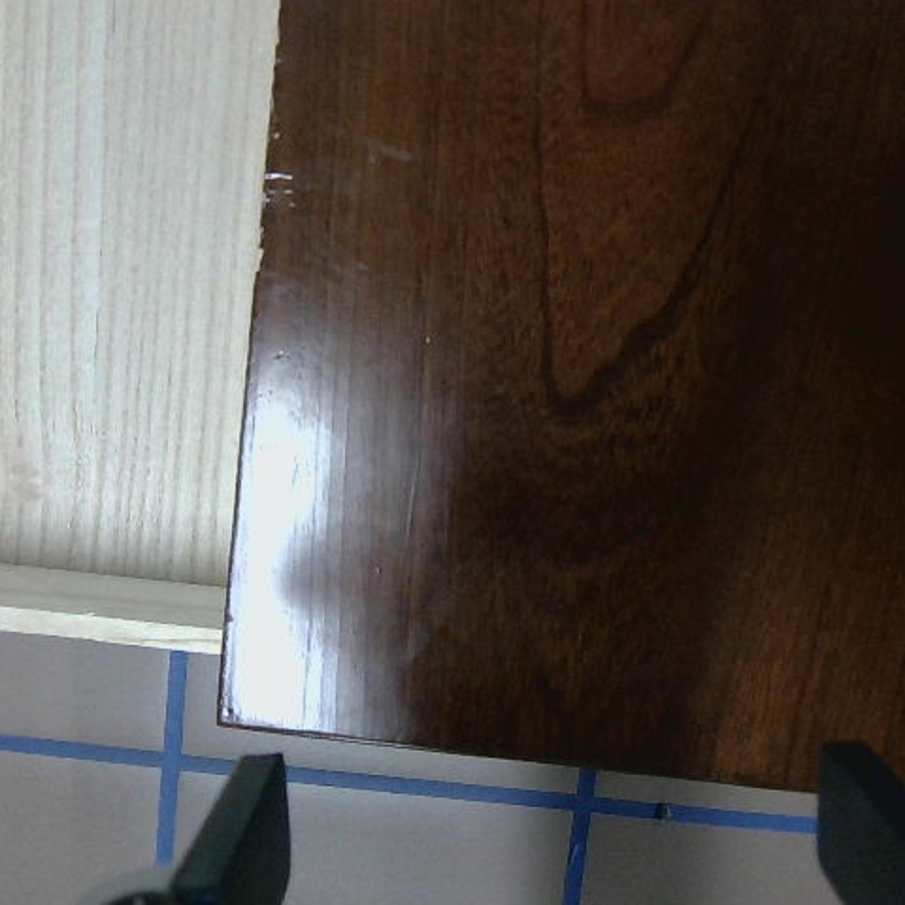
**Question:** Sideways adjustment for the open drawer at column 115, row 302 in centimetres?
**Answer:** Left: 17.8 cm

**Question:** In the gripper's frame of reference, is the open drawer at column 115, row 302 up or down from the jaws' axis, and how much in centimetres?
**Answer:** Up: 10.2 cm

**Question:** Tell me whether the jaws would still fall short of the open drawer at column 115, row 302 once pushed 12 cm along their axis.
**Answer:** Yes

